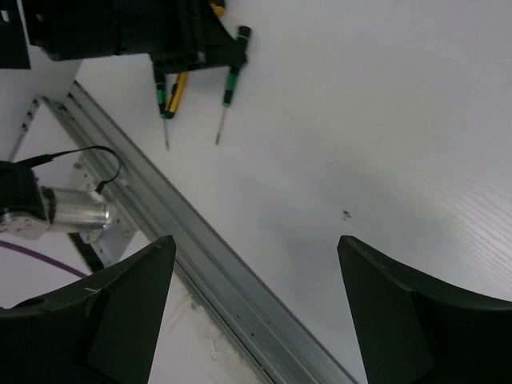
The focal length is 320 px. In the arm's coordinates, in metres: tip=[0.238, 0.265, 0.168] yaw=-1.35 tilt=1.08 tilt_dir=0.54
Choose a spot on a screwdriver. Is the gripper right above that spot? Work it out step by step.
Screwdriver: pixel (244, 31)
Where the gripper would land: (353, 241)
Gap right in the image ≈ -0.112 m
Gap up in the image ≈ 0.254 m
Image right, in the arm's axes = (cos(yaw), sin(yaw)) = (cos(-1.35), sin(-1.35)) = (0.219, -0.976)
Image up, in the arm's axes = (-sin(yaw), cos(yaw)) = (0.976, 0.219)
Move = gap right · image right + gap up · image up = -0.112 · (0.219, -0.976) + 0.254 · (0.976, 0.219) = (0.223, 0.165) m
New position = tip + move = (0.238, 0.265) + (0.223, 0.165) = (0.461, 0.430) m
Length of the move = √(0.223² + 0.165²) = 0.277 m
Lined up (within 0.02 m)? 0.277 ≥ 0.02, so no
